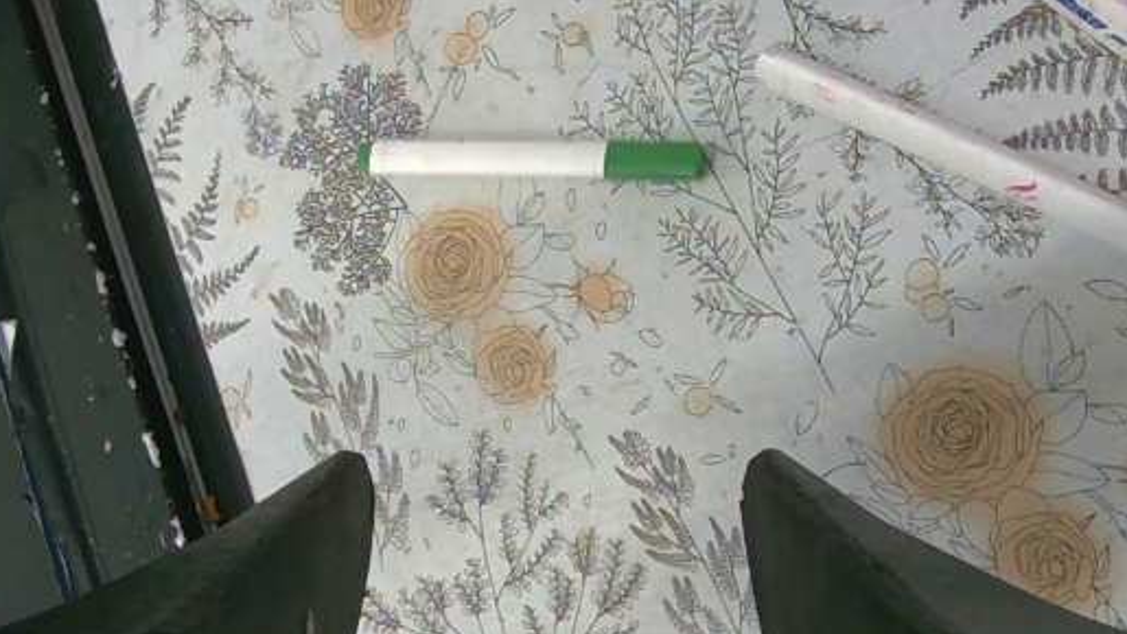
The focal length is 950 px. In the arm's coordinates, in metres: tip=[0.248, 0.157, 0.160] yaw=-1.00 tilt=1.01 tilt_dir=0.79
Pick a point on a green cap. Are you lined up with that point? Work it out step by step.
Green cap: pixel (637, 160)
Going straight down, the gripper lands at: (726, 460)
Error right in the picture ~ -0.024 m
Error up in the picture ~ 0.096 m
Picture right, in the arm's axes = (cos(yaw), sin(yaw)) = (cos(-1.00), sin(-1.00)) = (0.540, -0.841)
Picture up, in the arm's axes = (-sin(yaw), cos(yaw)) = (0.841, 0.540)
Move = error right * picture right + error up * picture up = -0.024 * (0.540, -0.841) + 0.096 * (0.841, 0.540) = (0.068, 0.072) m
Goal = tip + move = (0.248, 0.157) + (0.068, 0.072) = (0.316, 0.229) m
Length of the move = sqrt(0.068**2 + 0.072**2) = 0.099 m
Lined up (within 0.02 m)? 0.099 >= 0.02, so no
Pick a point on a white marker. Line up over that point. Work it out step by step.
White marker: pixel (799, 77)
Going straight down, the gripper lands at: (726, 460)
Error right in the picture ~ 0.028 m
Error up in the picture ~ 0.115 m
Picture right, in the arm's axes = (cos(yaw), sin(yaw)) = (cos(-1.00), sin(-1.00)) = (0.540, -0.841)
Picture up, in the arm's axes = (-sin(yaw), cos(yaw)) = (0.841, 0.540)
Move = error right * picture right + error up * picture up = 0.028 * (0.540, -0.841) + 0.115 * (0.841, 0.540) = (0.112, 0.039) m
Goal = tip + move = (0.248, 0.157) + (0.112, 0.039) = (0.360, 0.196) m
Length of the move = sqrt(0.112**2 + 0.039**2) = 0.119 m
Lined up before the move (within 0.02 m)? 0.119 >= 0.02, so no
